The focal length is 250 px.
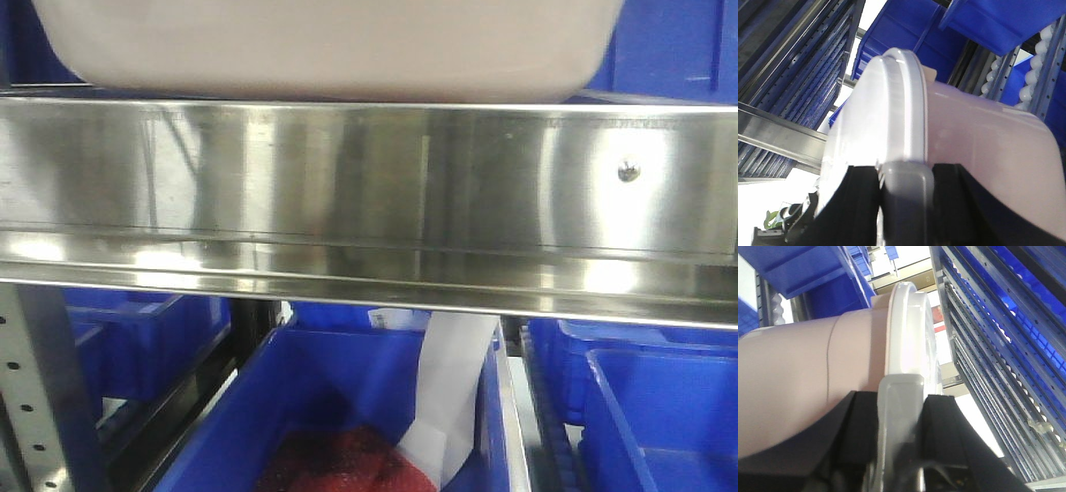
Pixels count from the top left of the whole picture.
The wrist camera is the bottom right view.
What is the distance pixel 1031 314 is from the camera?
20.96 inches

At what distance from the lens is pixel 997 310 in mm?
736

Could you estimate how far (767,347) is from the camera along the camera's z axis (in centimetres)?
16.6

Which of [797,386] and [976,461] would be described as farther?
[797,386]

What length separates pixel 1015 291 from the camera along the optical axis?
571 millimetres

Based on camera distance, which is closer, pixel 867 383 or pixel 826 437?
pixel 826 437

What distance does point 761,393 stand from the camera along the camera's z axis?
0.494 feet

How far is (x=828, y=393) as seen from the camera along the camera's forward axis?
0.464 feet

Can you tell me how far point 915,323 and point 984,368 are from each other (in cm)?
100.9

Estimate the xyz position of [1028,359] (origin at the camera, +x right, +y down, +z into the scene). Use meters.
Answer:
(0.336, 0.005, 0.650)

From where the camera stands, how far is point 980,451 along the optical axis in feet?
0.253

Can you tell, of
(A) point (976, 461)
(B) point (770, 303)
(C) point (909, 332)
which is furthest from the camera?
(B) point (770, 303)

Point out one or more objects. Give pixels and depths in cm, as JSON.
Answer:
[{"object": "grey handle", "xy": [899, 399], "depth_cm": 10.2}]

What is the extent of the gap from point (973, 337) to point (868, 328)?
101.6cm

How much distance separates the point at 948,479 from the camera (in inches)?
2.90

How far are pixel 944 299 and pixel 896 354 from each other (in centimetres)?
123.1

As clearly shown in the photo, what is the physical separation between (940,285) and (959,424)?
1.204 m

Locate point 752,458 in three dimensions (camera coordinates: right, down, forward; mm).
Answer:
(-36, 25, 64)
